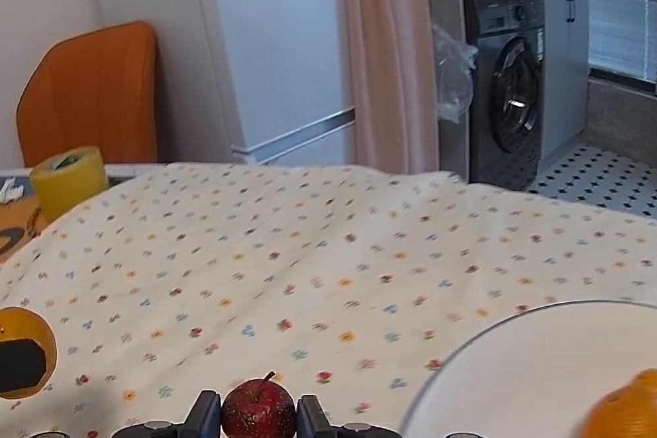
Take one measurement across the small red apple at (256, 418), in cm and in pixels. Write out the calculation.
True size: about 2.1 cm
Opposite edges: (230, 437), (289, 396)
Size in the image = sqrt((289 - 230)^2 + (437 - 396)^2) = 72 px
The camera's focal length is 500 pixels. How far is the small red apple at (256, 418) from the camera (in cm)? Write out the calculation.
Depth = focal length * true size / size in the image = 500 * 2.1 / 72 = 14.6 cm
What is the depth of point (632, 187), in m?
1.723
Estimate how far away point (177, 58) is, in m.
0.959
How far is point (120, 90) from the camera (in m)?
0.973
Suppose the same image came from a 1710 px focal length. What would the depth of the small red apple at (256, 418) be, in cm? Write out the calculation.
Depth = focal length * true size / size in the image = 1710 * 2.1 / 72 = 49.9 cm
